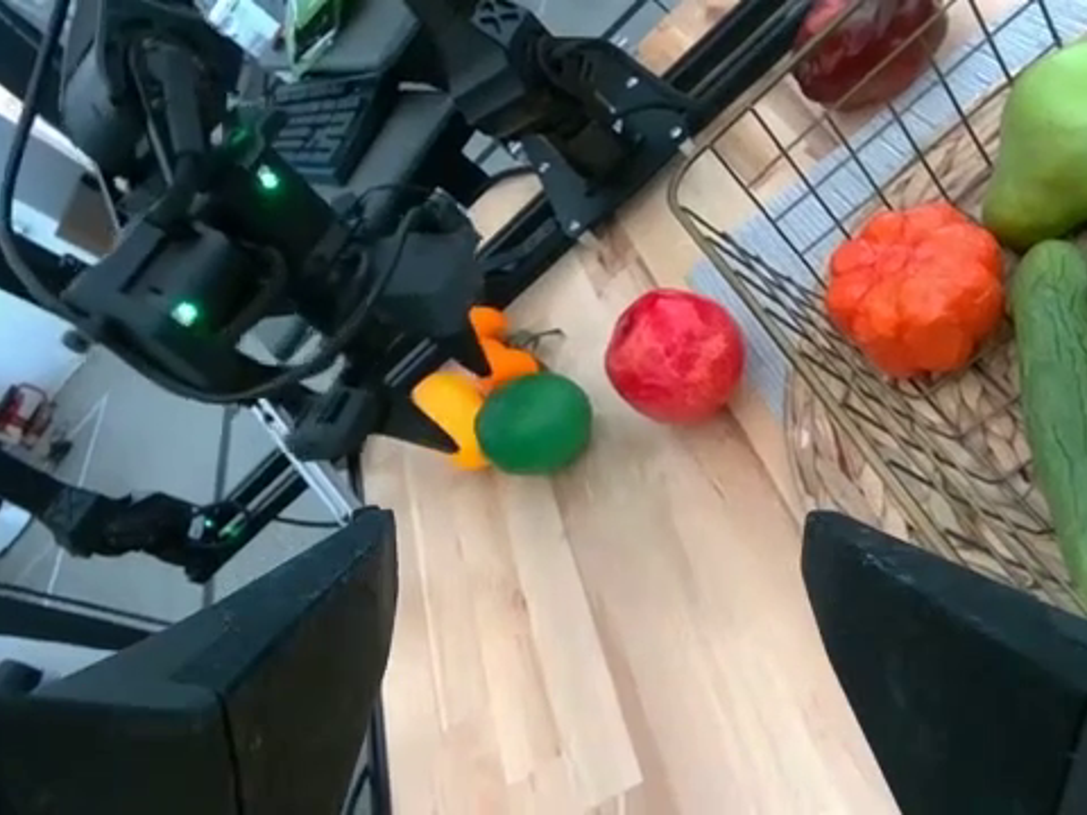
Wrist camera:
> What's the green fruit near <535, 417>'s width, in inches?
I'd estimate 3.1 inches.
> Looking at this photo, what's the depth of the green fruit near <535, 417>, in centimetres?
Roughly 49.0 centimetres from the viewpoint.
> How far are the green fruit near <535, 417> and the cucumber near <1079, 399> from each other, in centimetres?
They're about 29.8 centimetres apart.
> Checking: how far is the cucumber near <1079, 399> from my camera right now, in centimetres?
28.0 centimetres or so.
